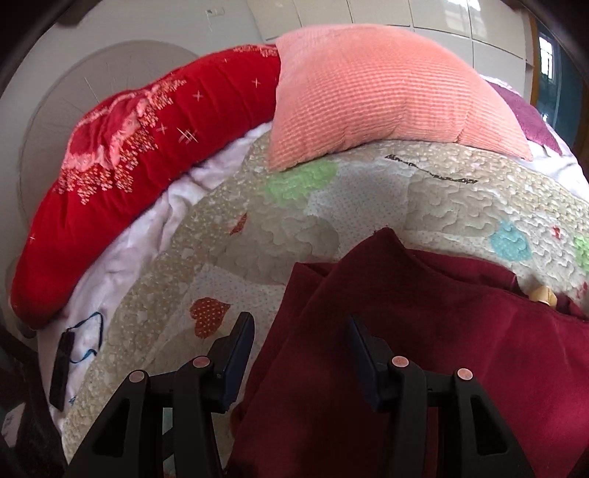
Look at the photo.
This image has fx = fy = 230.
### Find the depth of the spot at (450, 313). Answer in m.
Close to 0.121 metres.

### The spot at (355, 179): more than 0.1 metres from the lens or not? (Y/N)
Y

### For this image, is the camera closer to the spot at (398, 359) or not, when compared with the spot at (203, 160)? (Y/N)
Y

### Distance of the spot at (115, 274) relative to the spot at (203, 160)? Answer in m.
Roughly 0.273 metres in a straight line.

